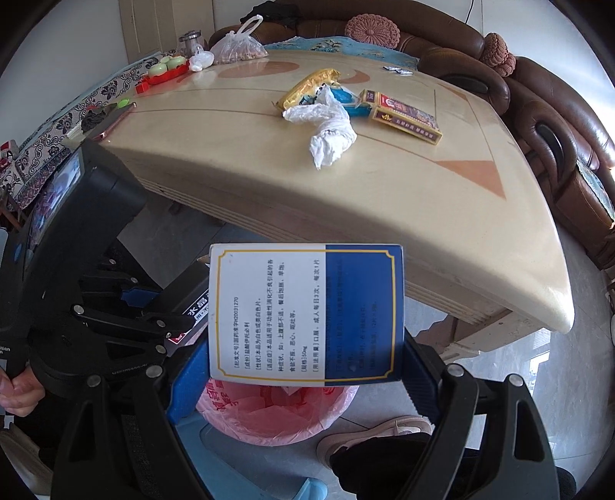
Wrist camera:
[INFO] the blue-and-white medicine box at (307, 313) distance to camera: 9 centimetres.
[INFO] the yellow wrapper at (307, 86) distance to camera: 24 centimetres.
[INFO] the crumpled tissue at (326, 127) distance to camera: 19 centimetres.
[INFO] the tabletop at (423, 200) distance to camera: 18 centimetres.
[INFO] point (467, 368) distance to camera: 51 centimetres.
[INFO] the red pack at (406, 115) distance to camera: 22 centimetres.
